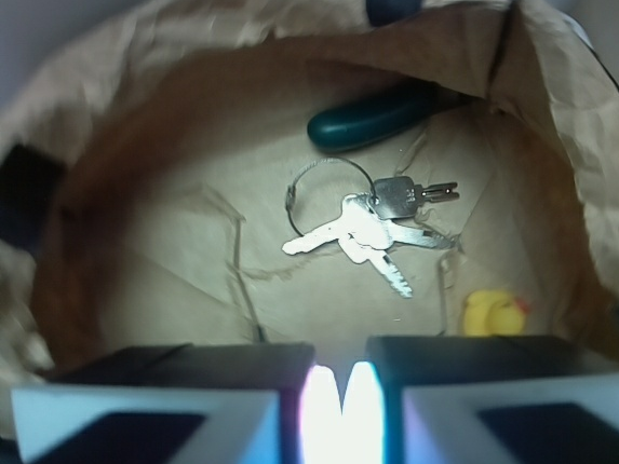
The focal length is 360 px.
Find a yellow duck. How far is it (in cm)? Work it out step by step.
Position in the image: (495, 311)
Edges: (465, 313), (527, 313)
Size in the image = 527 - 465 = 62 px
Physical size ~ 3.6 cm
Depth = focal length * physical size / size in the image = 360 * 3.6 / 62 = 20.9 cm
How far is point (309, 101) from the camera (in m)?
0.196
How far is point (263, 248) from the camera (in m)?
0.212
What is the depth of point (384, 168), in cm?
20.7
